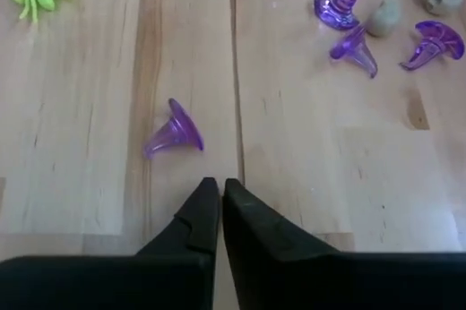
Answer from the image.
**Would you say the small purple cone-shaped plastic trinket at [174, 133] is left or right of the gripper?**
left

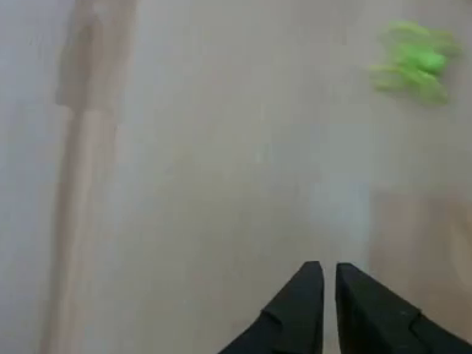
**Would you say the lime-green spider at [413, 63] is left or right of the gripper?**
right

